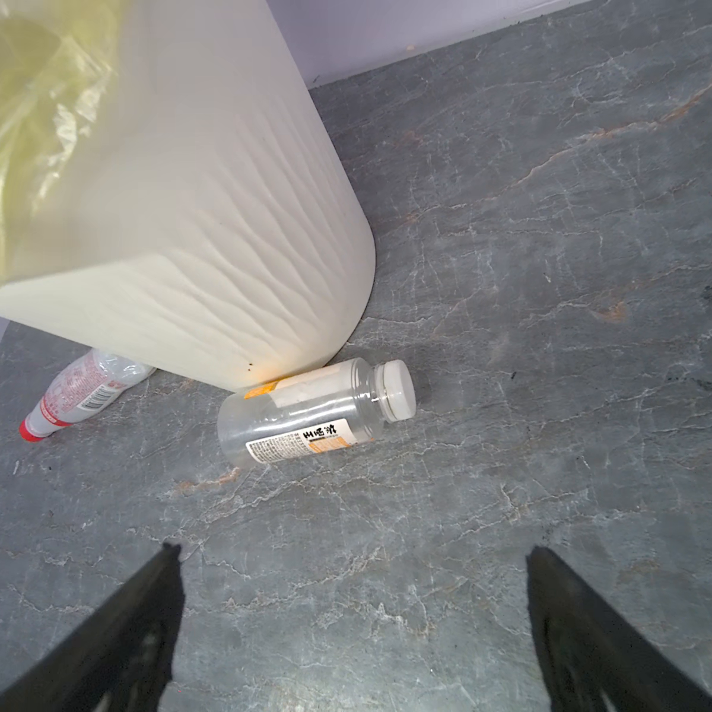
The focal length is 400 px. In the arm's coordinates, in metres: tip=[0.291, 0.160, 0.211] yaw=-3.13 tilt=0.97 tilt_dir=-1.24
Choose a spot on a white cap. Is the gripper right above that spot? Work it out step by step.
White cap: at (392, 377)
Where the gripper would land: (475, 551)
Gap right in the image ≈ -0.035 m
Gap up in the image ≈ 0.100 m
Image right, in the arm's axes = (cos(yaw), sin(yaw)) = (cos(-3.13), sin(-3.13)) = (-1.000, -0.012)
Image up, in the arm's axes = (-sin(yaw), cos(yaw)) = (0.012, -1.000)
Move = gap right · image right + gap up · image up = -0.035 · (-1.000, -0.012) + 0.100 · (0.012, -1.000) = (0.036, -0.100) m
New position = tip + move = (0.291, 0.160) + (0.036, -0.100) = (0.327, 0.060) m
Distance to move = √(0.036² + (-0.100)²) = 0.106 m
Lined up (within 0.02 m)? 0.106 ≥ 0.02, so no
